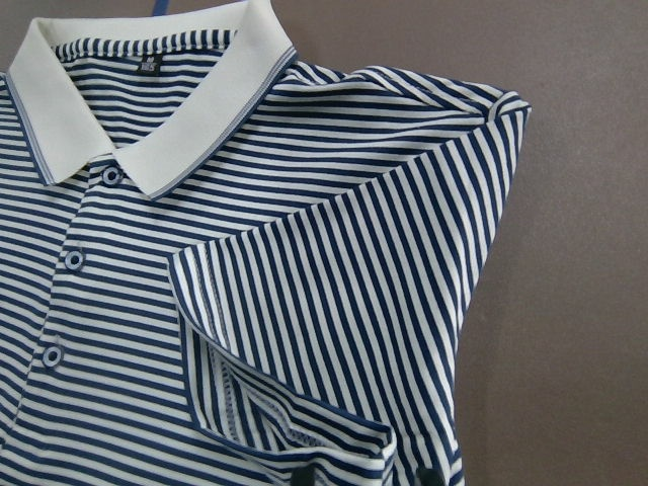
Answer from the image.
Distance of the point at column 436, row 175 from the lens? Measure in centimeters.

Maybe 20.6 cm.

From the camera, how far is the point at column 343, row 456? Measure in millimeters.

Maybe 175 mm.

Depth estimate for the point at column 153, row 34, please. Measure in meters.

I'd estimate 0.280 m.

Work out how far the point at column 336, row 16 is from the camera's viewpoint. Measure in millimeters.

262 mm from the camera.

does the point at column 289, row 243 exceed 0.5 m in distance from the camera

No.

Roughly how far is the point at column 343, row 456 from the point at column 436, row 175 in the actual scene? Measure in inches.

Approximately 4.8 in.

